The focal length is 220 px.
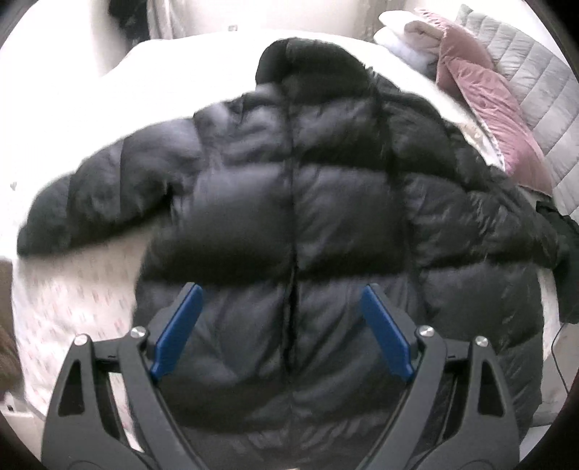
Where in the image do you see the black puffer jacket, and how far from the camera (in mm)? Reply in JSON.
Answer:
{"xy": [290, 203], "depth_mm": 244}

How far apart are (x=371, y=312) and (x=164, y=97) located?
26.43 inches

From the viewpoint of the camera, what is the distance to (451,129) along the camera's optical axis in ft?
1.035

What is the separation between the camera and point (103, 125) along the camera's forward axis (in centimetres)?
42.4

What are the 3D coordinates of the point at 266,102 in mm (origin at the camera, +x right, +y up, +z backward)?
(-24, 210, -322)

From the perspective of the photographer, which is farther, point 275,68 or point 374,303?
point 275,68

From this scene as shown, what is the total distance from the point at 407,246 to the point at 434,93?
850mm

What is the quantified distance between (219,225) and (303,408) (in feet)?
0.636

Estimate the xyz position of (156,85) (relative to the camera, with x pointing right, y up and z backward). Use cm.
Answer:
(-40.5, 47.2, -52.3)

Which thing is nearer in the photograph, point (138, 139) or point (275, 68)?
point (138, 139)

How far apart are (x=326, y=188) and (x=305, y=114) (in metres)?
0.129

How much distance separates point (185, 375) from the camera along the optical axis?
0.151 metres

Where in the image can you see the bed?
[72, 289]

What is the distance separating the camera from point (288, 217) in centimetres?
23.8

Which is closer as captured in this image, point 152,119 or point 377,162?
point 377,162

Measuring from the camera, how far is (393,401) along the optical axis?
152 millimetres

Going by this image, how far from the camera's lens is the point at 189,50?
2.323ft

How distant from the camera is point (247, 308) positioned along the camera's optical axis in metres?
0.196

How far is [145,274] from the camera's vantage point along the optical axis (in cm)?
20.9
